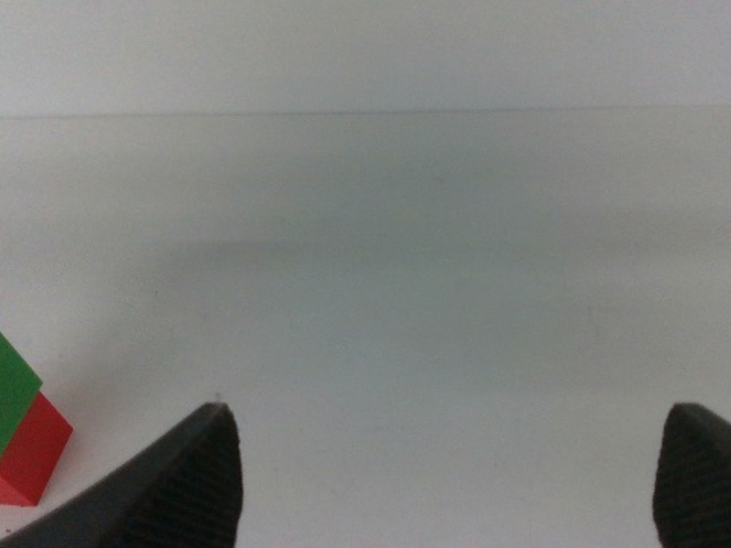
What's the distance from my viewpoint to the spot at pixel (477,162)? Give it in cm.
Somewhere near 57.1 centimeters.
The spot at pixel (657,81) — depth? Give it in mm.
About 579 millimeters from the camera.
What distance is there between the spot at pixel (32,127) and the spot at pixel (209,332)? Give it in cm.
Around 33.3 centimeters, point to point.
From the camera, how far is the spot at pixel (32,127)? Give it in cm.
The camera is 66.5 centimeters from the spot at pixel (32,127).
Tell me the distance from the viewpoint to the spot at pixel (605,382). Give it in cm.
Around 41.3 centimeters.
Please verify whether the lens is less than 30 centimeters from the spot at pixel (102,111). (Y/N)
N
